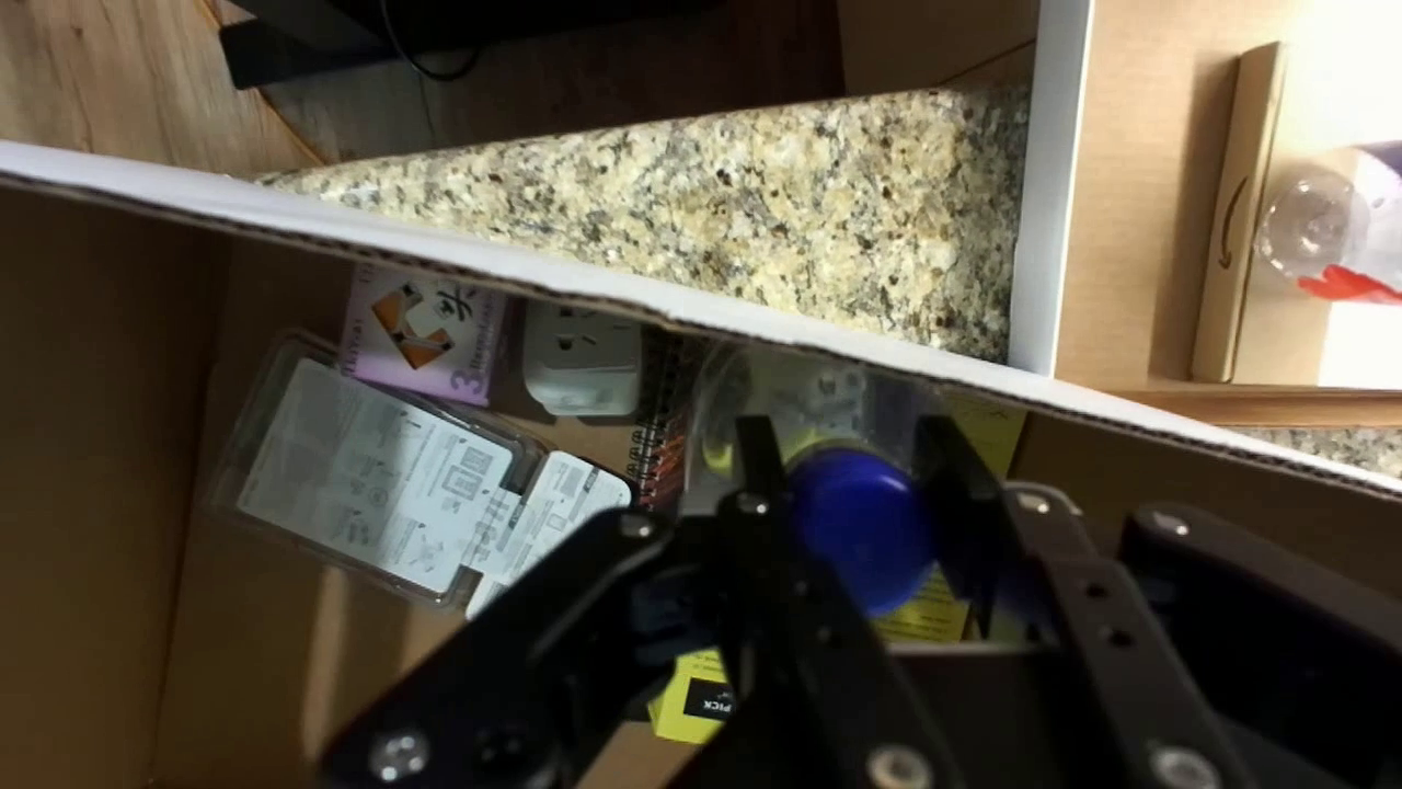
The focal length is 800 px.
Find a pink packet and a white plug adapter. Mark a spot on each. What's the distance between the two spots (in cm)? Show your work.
Pink packet: at (422, 330), depth ≈ 32.4 cm
White plug adapter: at (581, 366), depth ≈ 34.1 cm
Gap across the image ≈ 6.3 cm
Depth gap = 34.1 − 32.4 = 1.7 cm
Total distance = √(gap across the image² + depth gap²) = √(6.3² + 1.7²) = 6.5 cm
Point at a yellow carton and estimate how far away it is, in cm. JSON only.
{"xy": [694, 707], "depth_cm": 39.3}
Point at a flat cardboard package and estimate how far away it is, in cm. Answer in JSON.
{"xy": [1250, 155], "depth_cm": 39.0}
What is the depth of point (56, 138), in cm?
113.8
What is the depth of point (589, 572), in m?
0.108
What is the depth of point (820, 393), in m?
0.192
